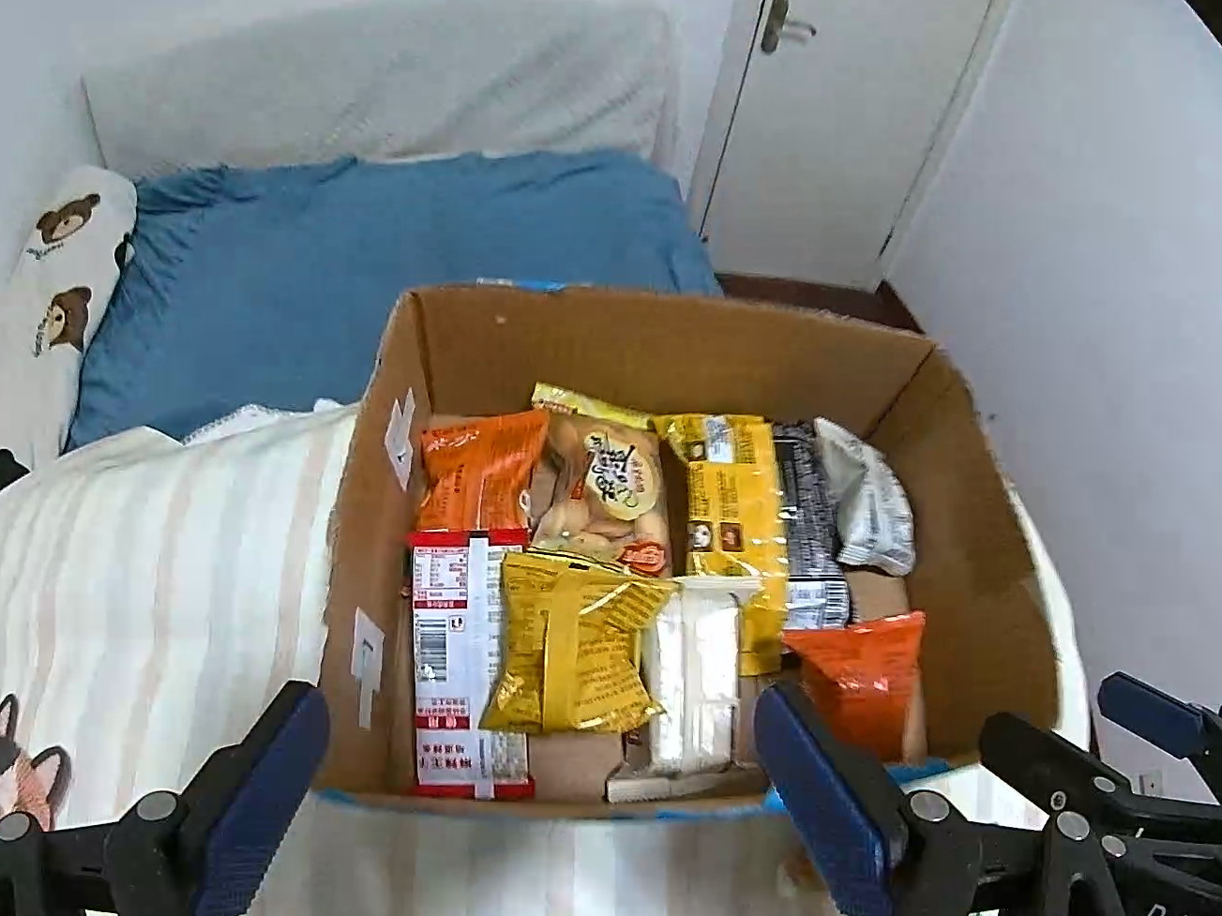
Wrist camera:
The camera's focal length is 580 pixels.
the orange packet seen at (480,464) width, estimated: 6.2cm
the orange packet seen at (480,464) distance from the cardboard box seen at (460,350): 6.6cm
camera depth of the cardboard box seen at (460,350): 31.0cm
